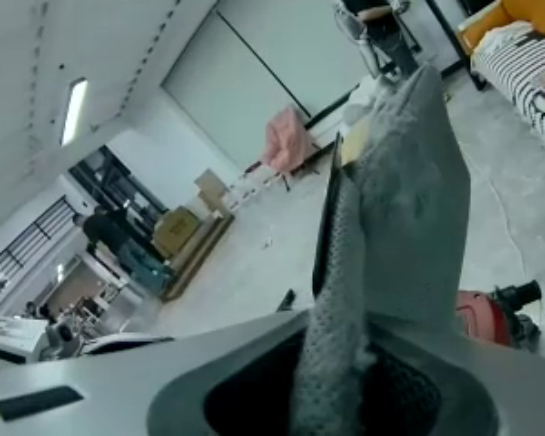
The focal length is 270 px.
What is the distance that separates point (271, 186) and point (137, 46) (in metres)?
2.807

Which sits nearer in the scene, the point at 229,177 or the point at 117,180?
the point at 229,177

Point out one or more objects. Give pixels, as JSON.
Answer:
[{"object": "grey fabric", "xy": [391, 220]}]

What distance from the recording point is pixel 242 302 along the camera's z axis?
242.4cm

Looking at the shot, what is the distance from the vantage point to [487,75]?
1262mm

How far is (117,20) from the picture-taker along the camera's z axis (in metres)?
2.413

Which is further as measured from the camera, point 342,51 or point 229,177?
point 229,177

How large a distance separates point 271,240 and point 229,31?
2795 mm

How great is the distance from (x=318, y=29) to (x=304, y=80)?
70.6 cm

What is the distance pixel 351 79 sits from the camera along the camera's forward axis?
310.6 centimetres

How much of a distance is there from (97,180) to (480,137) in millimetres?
6954

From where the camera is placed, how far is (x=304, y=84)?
340.0cm

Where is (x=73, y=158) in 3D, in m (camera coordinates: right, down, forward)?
(-3.202, -0.836, 4.007)

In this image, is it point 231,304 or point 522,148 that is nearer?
point 522,148

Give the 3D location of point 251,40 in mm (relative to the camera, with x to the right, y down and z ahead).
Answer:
(-353, -2322, 3240)

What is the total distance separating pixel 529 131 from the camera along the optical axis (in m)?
1.070

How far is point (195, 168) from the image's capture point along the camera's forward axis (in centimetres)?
507.3

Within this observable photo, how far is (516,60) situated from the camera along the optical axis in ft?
3.062
